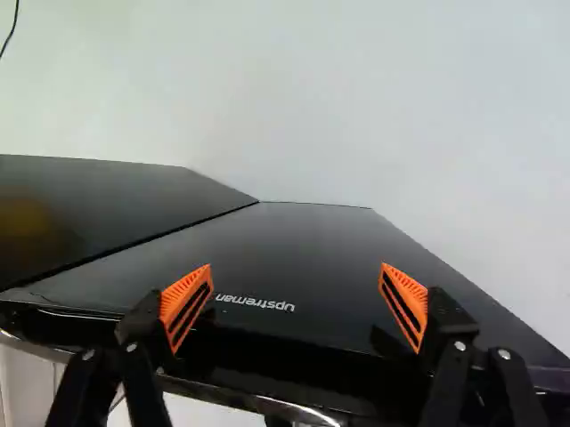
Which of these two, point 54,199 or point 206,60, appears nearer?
point 54,199

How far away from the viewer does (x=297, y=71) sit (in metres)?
0.81

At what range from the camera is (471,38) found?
70.1 cm

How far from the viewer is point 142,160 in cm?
100.0

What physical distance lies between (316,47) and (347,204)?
604 millimetres

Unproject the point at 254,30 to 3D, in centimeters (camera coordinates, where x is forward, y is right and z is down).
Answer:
(80.8, -15.3, -74.7)

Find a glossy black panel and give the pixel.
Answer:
(294, 244)

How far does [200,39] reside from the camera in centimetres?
84.6

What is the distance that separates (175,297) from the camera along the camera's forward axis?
0.440ft

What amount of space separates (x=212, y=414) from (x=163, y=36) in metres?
1.95

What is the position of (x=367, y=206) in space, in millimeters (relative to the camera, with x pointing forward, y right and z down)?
(870, 301, -67)

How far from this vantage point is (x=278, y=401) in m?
0.14

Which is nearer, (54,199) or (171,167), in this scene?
(54,199)

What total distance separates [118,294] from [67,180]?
15.29 inches

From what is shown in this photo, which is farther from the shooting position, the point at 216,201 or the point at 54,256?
the point at 216,201

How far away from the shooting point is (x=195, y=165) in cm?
95.9

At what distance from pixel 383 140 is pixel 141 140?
106.9 centimetres

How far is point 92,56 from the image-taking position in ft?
3.06
